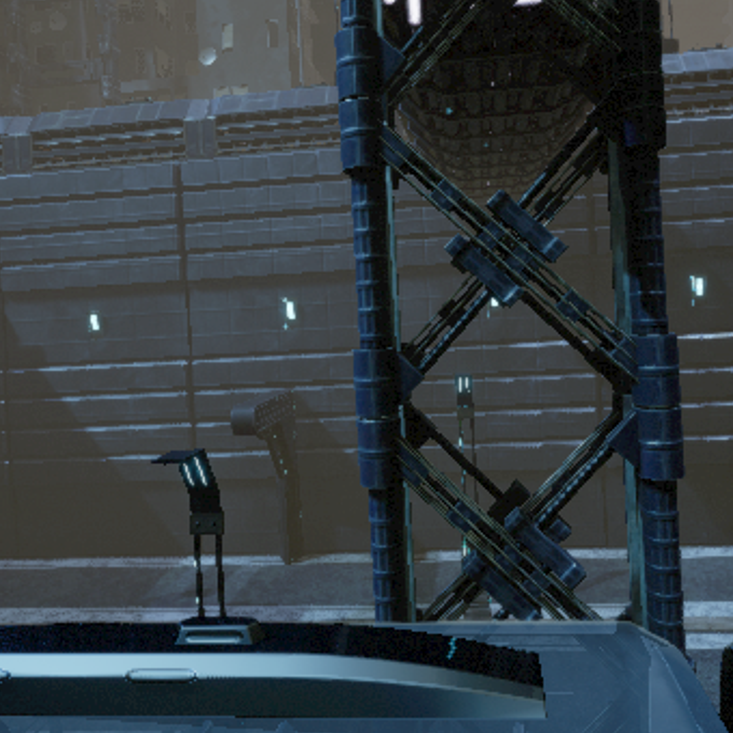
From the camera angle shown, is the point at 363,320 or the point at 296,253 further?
the point at 296,253

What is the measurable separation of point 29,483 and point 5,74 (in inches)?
859

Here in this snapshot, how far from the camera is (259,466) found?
21040mm

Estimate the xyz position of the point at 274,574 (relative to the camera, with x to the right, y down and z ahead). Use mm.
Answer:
(-2459, 5643, 19742)

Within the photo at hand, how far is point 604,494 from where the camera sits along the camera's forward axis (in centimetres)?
1982

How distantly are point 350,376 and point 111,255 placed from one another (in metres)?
8.22

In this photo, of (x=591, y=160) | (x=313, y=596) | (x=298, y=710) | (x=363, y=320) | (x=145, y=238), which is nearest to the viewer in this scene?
(x=298, y=710)

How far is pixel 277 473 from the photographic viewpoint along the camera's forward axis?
814 inches

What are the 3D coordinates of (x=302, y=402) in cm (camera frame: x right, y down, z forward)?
(-182, 96, 2065)

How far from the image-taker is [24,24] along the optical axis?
32968 mm

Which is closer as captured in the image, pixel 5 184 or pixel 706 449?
pixel 706 449

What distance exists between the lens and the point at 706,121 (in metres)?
18.0

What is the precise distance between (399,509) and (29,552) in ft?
64.9

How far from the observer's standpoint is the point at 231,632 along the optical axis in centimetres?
403

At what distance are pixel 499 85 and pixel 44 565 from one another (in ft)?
64.8

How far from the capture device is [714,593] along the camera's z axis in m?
16.2

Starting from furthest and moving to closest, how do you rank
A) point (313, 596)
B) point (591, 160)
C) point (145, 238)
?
point (145, 238), point (313, 596), point (591, 160)

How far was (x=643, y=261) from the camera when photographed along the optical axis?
238 inches

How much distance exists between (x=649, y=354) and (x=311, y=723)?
381 inches

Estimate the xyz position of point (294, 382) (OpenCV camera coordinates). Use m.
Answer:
(-2.08, 0.39, 20.68)

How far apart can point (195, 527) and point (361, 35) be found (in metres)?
5.66

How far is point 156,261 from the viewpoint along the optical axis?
69.0 feet

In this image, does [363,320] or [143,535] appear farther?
[143,535]
